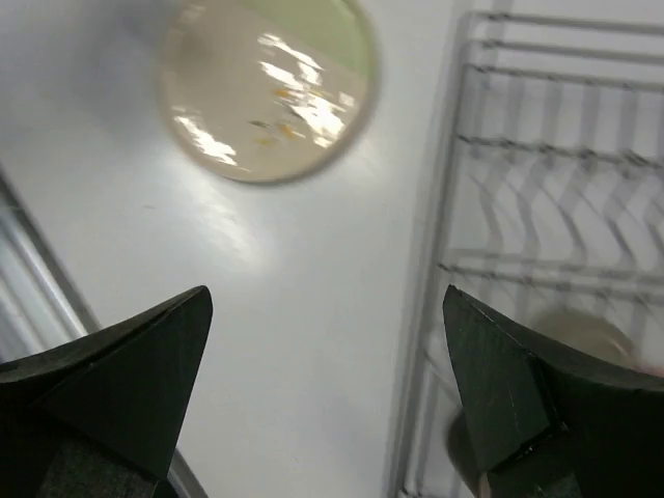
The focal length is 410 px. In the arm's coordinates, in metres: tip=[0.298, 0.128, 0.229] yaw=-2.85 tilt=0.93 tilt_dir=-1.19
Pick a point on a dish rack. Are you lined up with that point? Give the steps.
Dish rack: at (550, 223)
Where the gripper would land if lowered vertically: (365, 279)
Error right in the picture ≈ 0.160 m
Error up in the picture ≈ 0.048 m
Picture right, in the arm's axes = (cos(yaw), sin(yaw)) = (cos(-2.85), sin(-2.85)) = (-0.958, -0.287)
Picture up, in the arm's axes = (-sin(yaw), cos(yaw)) = (0.287, -0.958)
Move = error right · picture right + error up · picture up = 0.160 · (-0.958, -0.287) + 0.048 · (0.287, -0.958) = (-0.140, -0.092) m
Target = tip + move = (0.298, 0.128) + (-0.140, -0.092) = (0.158, 0.036) m
Length of the move = √((-0.140)² + (-0.092)²) = 0.168 m
Lined up (within 0.02 m)? 0.168 ≥ 0.02, so no
